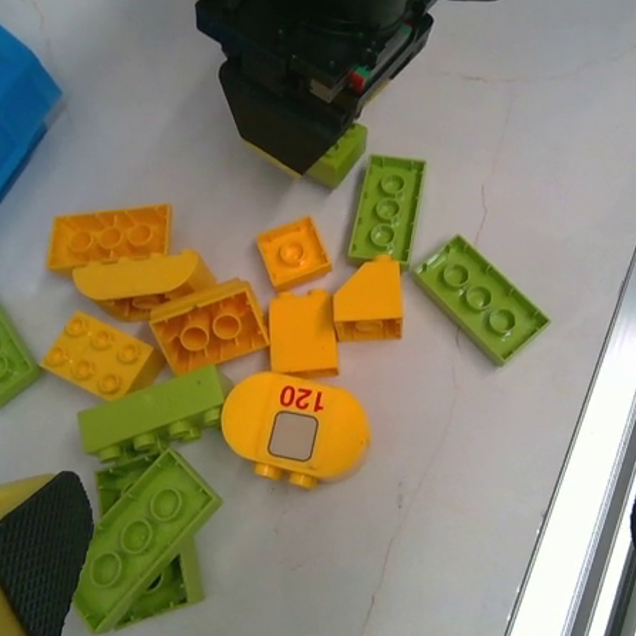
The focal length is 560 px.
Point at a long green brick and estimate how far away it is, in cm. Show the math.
Position in the image: (473, 293)
Edge pixels: (434, 253), (524, 344)
Span in pixels = sqrt((524 - 434)^2 + (344 - 253)^2) = 128 px
Real span ≈ 6.4 cm
Depth = focal length * real span / span in pixels = 560 * 6.4 / 128 = 28.0 cm
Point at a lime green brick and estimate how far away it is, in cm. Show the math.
Position in the image: (144, 530)
Edge pixels: (104, 516), (164, 567)
Span in pixels = sqrt((164 - 104)^2 + (567 - 516)^2) = 79 px
Real span ≈ 3.2 cm
Depth = focal length * real span / span in pixels = 560 * 3.2 / 79 = 22.7 cm
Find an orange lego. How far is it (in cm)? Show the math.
Position in the image: (97, 357)
Edge pixels: (88, 391), (118, 331)
Span in pixels = sqrt((118 - 88)^2 + (391 - 331)^2) = 67 px
Real span ≈ 3.1 cm
Depth = focal length * real span / span in pixels = 560 * 3.1 / 67 = 25.9 cm
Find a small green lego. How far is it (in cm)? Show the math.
Position in the image: (391, 188)
Edge pixels: (359, 206), (416, 216)
Span in pixels = sqrt((416 - 359)^2 + (216 - 206)^2) = 58 px
Real span ≈ 3.1 cm
Depth = focal length * real span / span in pixels = 560 * 3.1 / 58 = 29.9 cm
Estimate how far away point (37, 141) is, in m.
0.348
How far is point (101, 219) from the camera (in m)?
0.298
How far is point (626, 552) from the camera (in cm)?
24.0
